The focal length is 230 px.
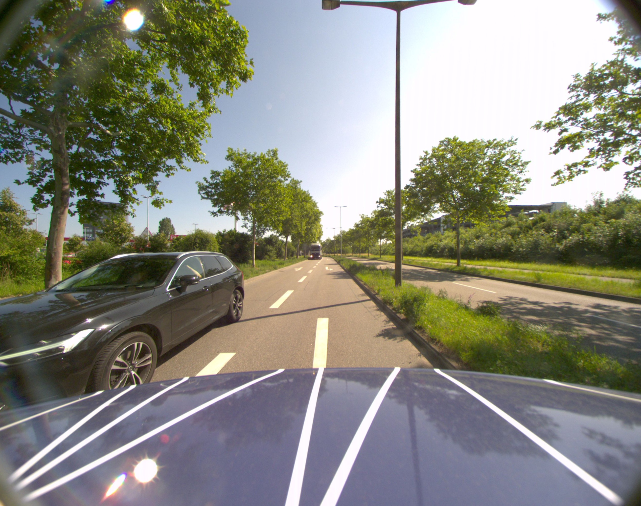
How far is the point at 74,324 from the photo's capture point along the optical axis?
7.17 feet

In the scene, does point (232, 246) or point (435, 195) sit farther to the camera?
point (232, 246)

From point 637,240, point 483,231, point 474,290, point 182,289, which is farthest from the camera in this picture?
point 483,231

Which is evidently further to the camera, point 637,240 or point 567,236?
point 567,236

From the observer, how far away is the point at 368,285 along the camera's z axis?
8254mm

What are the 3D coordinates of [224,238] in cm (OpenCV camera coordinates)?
(-1241, -213, 2881)

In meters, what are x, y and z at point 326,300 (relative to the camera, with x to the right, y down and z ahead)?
(0.16, 1.58, 7.90)

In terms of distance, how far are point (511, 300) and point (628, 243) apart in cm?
1851

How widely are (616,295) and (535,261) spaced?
810 inches

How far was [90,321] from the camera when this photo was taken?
7.55ft

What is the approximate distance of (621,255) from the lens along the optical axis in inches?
662

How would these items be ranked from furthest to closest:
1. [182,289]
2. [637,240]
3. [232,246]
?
[232,246]
[637,240]
[182,289]

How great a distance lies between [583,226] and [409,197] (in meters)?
16.7

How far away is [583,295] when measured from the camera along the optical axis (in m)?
8.34

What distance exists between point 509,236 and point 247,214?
31366 mm

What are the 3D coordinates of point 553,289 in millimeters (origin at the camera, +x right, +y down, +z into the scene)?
(9759, 1430, 9469)

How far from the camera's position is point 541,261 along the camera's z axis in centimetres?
2261

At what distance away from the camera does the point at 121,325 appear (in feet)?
7.82

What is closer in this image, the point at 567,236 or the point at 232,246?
the point at 567,236

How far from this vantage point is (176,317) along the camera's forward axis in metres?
3.17

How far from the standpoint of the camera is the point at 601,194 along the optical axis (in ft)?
79.7

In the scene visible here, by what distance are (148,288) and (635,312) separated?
12.3 m

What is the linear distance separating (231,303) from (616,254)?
89.5ft
